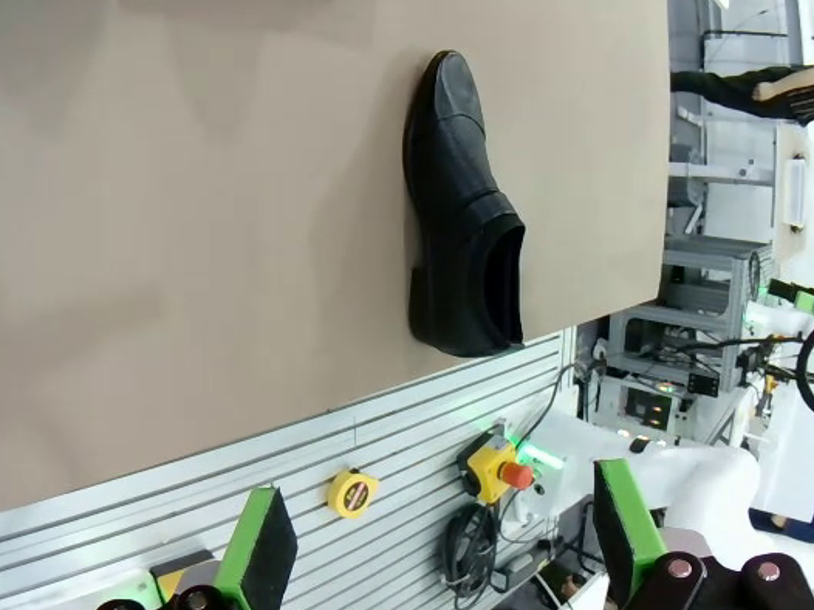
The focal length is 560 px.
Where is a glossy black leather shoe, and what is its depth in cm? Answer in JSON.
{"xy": [465, 311], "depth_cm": 46.7}
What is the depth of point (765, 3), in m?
2.996
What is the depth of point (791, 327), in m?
2.365
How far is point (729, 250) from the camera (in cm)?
234.8
